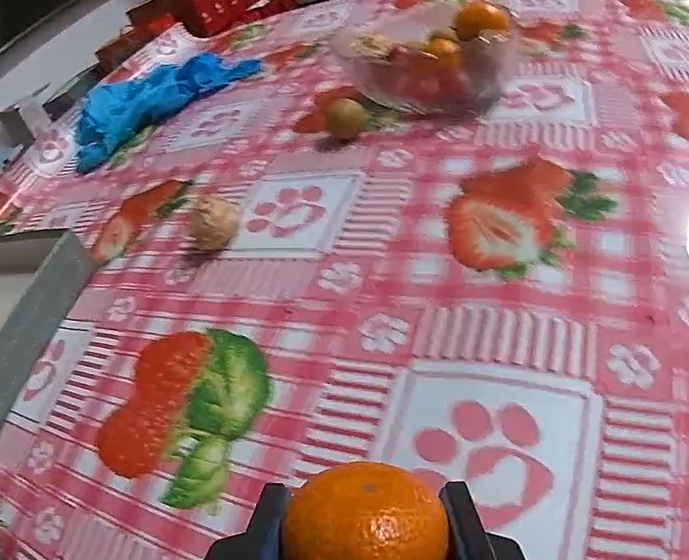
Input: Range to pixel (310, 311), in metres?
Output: Approximately 0.213 m.
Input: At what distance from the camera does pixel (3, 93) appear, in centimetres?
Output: 158.6 cm from the camera.
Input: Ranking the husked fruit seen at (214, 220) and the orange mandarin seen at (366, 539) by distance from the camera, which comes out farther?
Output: I'd go with the husked fruit.
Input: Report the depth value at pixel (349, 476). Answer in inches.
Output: Roughly 4.0 in from the viewpoint.
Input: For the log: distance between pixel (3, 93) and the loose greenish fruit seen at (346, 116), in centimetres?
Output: Straight line: 204.1 cm.
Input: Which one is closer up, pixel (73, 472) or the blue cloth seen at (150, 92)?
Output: The nearer one is pixel (73, 472).
